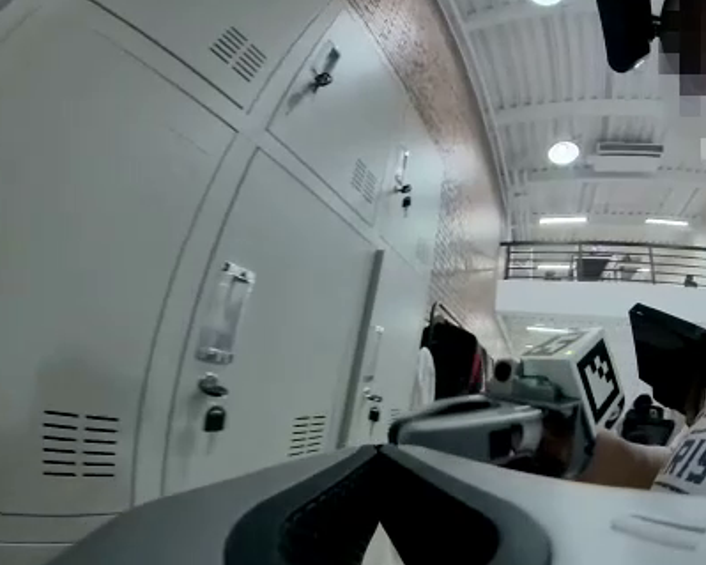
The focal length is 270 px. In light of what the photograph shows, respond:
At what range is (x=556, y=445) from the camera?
0.134 metres

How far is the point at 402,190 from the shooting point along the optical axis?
59.7cm

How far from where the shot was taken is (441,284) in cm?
212.3

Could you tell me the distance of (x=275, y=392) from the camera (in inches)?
12.69

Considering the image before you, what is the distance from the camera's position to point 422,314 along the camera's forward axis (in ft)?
2.334

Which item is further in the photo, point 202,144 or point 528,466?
point 202,144

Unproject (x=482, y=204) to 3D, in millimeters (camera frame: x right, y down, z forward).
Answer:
(1770, -1125, 3468)

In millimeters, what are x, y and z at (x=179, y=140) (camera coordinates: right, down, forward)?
(-173, -146, 235)

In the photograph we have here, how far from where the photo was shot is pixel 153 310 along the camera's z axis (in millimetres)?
215

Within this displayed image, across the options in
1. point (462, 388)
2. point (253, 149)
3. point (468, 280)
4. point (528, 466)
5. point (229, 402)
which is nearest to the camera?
point (528, 466)

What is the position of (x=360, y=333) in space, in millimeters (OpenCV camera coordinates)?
(12, 93, 477)

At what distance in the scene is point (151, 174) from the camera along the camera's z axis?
215 millimetres

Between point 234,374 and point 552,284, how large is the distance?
547.9 cm

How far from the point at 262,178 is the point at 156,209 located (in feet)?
0.440

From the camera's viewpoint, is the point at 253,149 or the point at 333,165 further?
the point at 333,165

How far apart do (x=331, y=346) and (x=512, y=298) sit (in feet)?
16.920

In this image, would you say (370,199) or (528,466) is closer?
(528,466)

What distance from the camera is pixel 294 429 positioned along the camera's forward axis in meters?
0.342

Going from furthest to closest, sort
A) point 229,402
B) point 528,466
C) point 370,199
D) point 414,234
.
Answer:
point 414,234
point 370,199
point 229,402
point 528,466

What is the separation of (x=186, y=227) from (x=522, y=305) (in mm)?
5344

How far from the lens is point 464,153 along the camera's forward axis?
9.158 feet

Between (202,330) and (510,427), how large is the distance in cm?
28.3

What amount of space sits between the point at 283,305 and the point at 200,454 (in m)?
0.202
